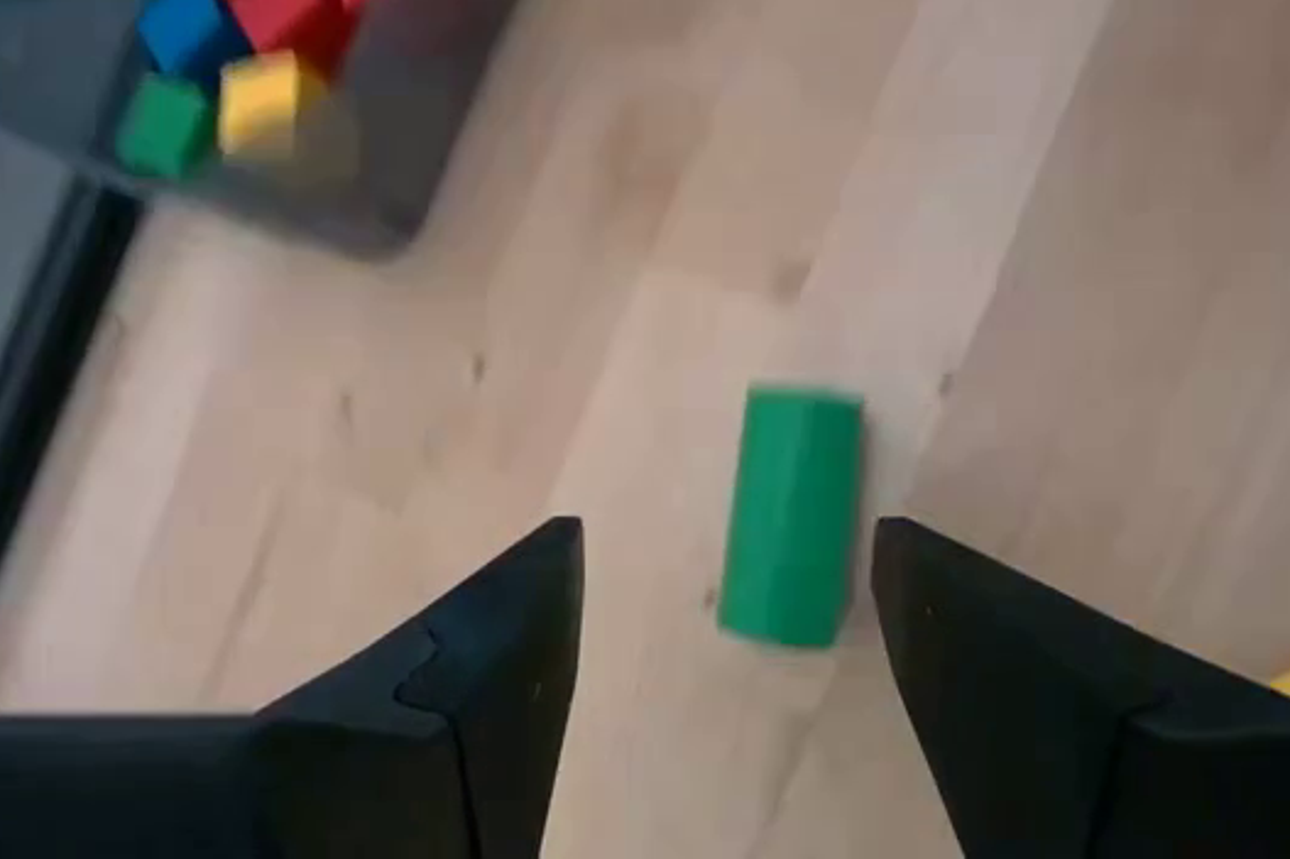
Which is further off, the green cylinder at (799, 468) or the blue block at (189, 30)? The blue block
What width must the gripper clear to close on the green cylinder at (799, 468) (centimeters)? About 2.9 centimeters
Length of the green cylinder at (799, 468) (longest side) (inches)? About 2.3 inches
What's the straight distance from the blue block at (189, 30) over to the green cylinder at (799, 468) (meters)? About 0.249 meters
